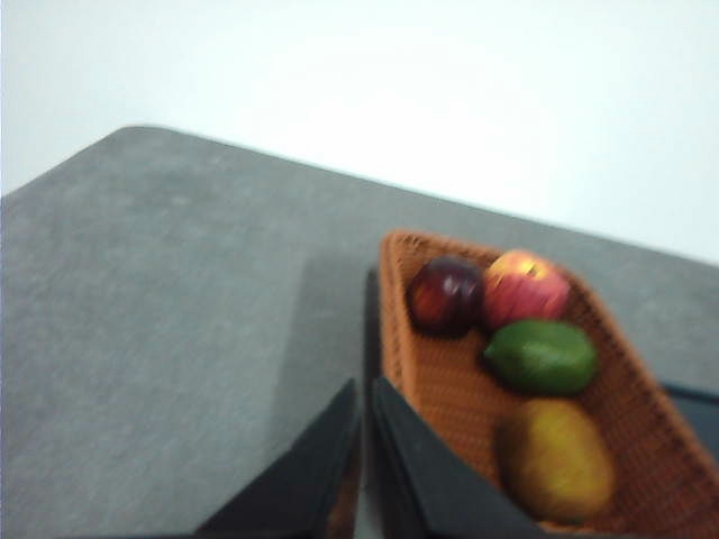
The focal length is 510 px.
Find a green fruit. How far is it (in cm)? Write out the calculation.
Position in the image: (539, 356)
Edge pixels: (483, 352), (596, 363)
Size in pixels = √((596 − 483)² + (363 − 352)²) = 114 px
Physical size ≈ 8.0 cm
Depth = focal length × physical size ÷ size in pixels = 510 × 8.0 ÷ 114 = 35.8 cm
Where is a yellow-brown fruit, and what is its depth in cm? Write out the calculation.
Position in the image: (557, 458)
Edge pixels: (508, 485), (602, 439)
Size in pixels = √((602 − 508)² + (485 − 439)²) = 105 px
Physical size ≈ 6.2 cm
Depth = focal length × physical size ÷ size in pixels = 510 × 6.2 ÷ 105 = 30.1 cm
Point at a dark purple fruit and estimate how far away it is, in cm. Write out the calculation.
Position in the image: (446, 295)
Edge pixels: (444, 256), (444, 337)
Size in pixels = 337 − 256 = 81 px
Physical size ≈ 6.6 cm
Depth = focal length × physical size ÷ size in pixels = 510 × 6.6 ÷ 81 = 41.6 cm
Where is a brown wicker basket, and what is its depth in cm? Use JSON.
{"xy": [444, 387], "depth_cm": 37.2}
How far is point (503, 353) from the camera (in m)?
0.38
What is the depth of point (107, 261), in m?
0.41
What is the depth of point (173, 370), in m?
0.33
